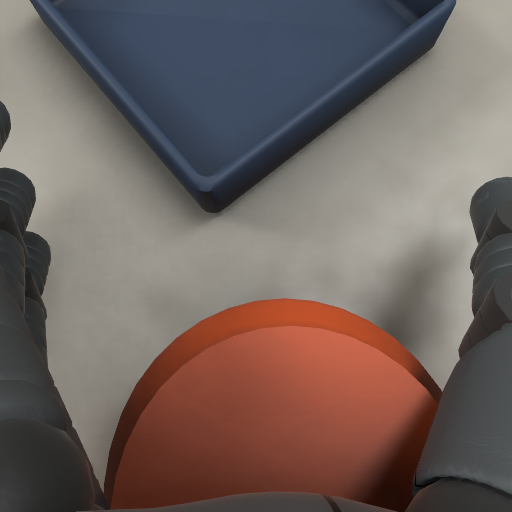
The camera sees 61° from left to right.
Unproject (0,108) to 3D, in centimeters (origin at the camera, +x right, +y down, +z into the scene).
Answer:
(-6.6, -3.8, 11.2)

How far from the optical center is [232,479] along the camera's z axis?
0.274 ft

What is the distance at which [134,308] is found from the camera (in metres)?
0.167

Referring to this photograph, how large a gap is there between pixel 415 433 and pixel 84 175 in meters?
0.157

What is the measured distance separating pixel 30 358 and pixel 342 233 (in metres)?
0.137

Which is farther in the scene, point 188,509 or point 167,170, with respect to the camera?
point 167,170

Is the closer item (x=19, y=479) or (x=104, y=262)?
(x=19, y=479)

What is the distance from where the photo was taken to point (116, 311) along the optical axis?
0.546ft

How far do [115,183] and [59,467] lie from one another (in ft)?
0.498

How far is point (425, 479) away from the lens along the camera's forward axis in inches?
2.69

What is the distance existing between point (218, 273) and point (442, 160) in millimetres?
104

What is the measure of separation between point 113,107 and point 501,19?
0.180m

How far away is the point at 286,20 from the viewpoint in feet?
0.624

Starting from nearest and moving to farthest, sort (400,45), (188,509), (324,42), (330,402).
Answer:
(188,509), (330,402), (400,45), (324,42)

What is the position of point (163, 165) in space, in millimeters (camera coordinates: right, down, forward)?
(-39, -38, 182)

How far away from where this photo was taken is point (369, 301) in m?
0.166

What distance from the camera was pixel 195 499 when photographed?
8.3cm

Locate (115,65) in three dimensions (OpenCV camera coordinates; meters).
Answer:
(-0.060, -0.082, 0.186)

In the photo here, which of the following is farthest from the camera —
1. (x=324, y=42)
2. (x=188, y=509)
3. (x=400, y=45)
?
(x=324, y=42)

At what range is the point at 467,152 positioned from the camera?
0.595 feet

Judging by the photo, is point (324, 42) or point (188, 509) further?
point (324, 42)

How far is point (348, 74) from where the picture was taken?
0.532ft
